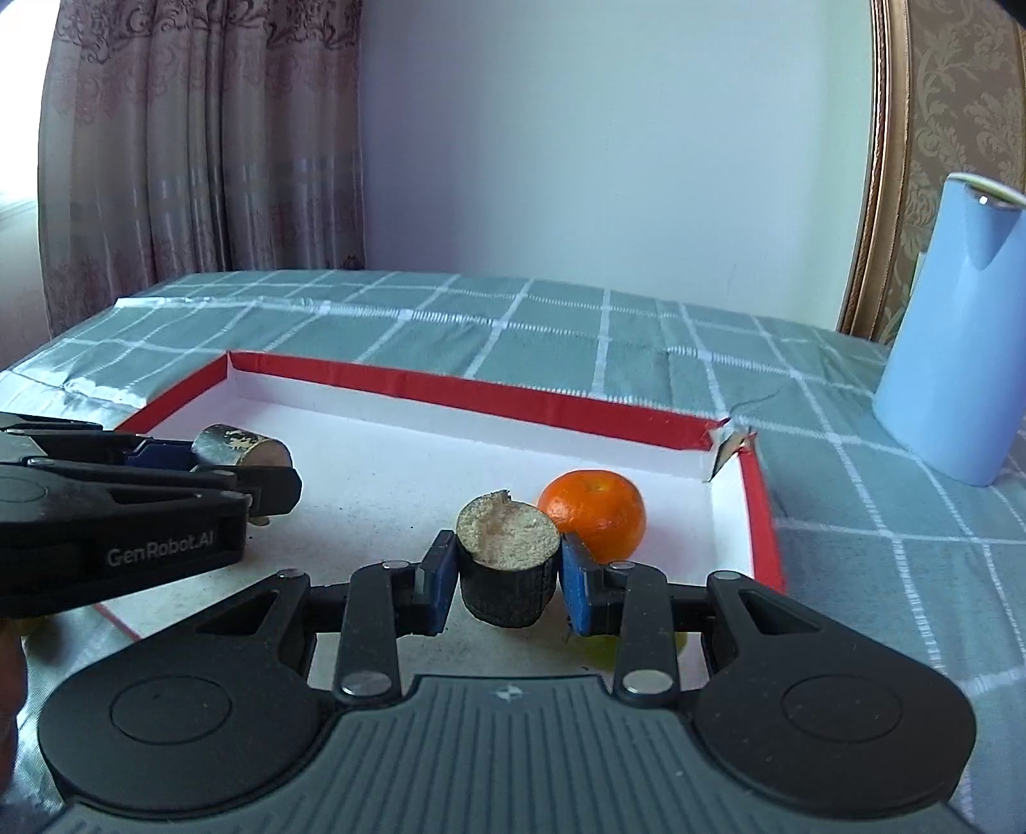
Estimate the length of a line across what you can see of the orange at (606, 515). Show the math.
True span ≈ 4.1 cm
Edges: (559, 476), (640, 543)
Apparent span = √((640 - 559)² + (543 - 476)²) = 105 px
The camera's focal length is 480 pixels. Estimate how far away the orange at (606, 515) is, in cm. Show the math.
Distance = focal length · true span / apparent span = 480 · 4.1 / 105 = 18.7 cm
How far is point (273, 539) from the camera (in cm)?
19.1
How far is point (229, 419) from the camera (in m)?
0.268
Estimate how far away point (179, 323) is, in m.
0.422
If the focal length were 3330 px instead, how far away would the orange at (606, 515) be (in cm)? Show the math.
Distance = focal length · true span / apparent span = 3330 · 4.1 / 105 = 130.0 cm
